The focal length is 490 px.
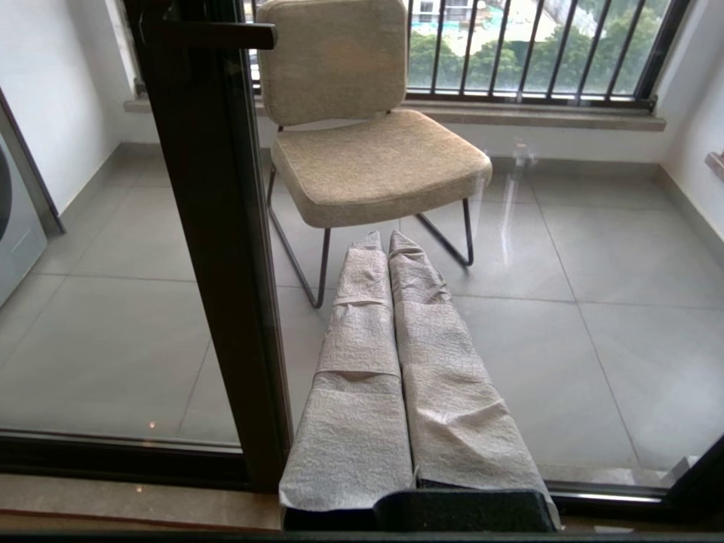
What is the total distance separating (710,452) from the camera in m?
0.888

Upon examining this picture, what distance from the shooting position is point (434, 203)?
1.376 metres

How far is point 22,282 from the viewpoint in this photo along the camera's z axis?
1.552 m

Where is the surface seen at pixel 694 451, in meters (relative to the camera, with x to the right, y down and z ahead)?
(0.815, 0.442, 1.225)

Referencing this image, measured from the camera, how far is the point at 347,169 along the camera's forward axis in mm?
1409

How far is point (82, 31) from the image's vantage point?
1790 millimetres

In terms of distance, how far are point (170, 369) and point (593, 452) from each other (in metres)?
1.117

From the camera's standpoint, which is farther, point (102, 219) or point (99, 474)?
point (102, 219)

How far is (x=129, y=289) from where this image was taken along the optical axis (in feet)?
5.123

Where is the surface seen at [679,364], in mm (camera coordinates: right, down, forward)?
(897, 265, 1418)

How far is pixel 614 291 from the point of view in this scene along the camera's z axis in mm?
1614

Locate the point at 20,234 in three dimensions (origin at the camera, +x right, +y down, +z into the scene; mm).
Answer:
(-1063, -116, 1507)

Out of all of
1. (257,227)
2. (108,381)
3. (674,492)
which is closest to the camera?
(257,227)

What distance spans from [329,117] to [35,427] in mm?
1219

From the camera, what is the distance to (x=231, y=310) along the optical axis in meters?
0.665

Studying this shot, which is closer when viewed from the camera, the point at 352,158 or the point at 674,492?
the point at 674,492

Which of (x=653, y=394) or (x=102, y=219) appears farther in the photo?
(x=102, y=219)

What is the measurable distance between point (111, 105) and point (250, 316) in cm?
171.1

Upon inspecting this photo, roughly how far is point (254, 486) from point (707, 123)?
6.538 ft

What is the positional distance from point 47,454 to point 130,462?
19.8 centimetres

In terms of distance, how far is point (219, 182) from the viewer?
1.731 feet

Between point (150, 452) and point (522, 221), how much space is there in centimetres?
145.4

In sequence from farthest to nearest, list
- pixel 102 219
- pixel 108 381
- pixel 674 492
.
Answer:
pixel 102 219 → pixel 108 381 → pixel 674 492
